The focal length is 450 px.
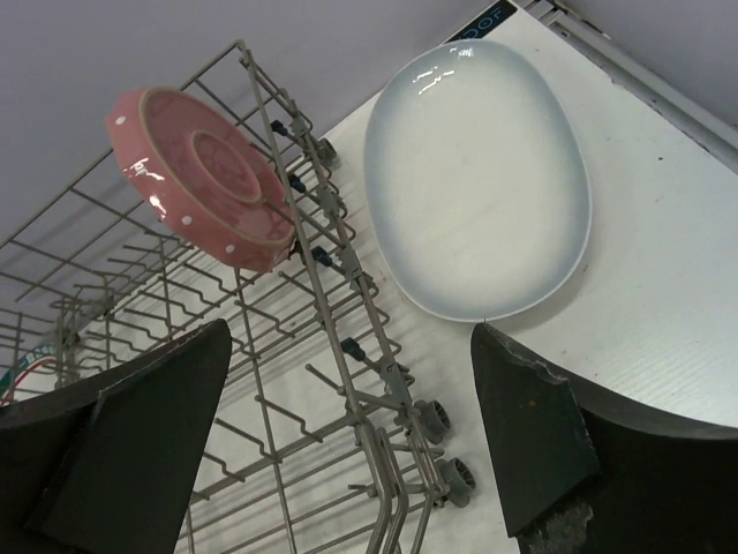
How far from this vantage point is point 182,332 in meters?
0.55

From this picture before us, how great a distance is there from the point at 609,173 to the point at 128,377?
0.39m

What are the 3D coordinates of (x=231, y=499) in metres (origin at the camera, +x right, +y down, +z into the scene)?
(-0.134, 0.208, 0.434)

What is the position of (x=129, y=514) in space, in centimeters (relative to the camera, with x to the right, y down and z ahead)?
(-4.8, 4.6, 8.9)

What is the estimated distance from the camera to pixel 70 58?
416mm

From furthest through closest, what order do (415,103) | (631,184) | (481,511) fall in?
(415,103)
(631,184)
(481,511)

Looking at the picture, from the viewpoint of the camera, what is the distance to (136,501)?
0.09 m

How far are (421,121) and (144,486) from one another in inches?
17.98

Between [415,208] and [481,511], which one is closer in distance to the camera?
[481,511]

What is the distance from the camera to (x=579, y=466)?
0.247 ft

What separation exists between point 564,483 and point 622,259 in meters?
0.31

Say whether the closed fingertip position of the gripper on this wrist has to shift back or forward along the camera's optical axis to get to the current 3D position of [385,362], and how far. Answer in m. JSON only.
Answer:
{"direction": "forward", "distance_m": 0.174}

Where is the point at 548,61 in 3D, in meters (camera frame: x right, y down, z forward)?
(0.178, -0.221, 0.446)

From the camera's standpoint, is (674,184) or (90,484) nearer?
(90,484)

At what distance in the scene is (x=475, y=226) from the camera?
1.349 feet

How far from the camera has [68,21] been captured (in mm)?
395

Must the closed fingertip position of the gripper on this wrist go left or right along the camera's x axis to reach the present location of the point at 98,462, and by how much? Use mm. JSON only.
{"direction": "left", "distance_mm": 41}

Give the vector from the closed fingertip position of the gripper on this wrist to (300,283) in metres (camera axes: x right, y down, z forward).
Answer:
(-0.068, -0.017, 0.337)

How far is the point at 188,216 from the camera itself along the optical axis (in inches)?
13.08

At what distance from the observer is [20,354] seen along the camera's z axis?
2.256 ft

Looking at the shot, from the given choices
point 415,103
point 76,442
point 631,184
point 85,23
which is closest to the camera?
point 76,442

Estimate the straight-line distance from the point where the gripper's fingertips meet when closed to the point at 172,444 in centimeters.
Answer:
6.3

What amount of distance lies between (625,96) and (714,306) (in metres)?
0.20

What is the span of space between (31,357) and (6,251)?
22.7 centimetres

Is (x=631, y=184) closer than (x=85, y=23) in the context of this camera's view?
Yes

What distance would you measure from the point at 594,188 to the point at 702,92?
12.0 centimetres

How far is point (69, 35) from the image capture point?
40.2cm
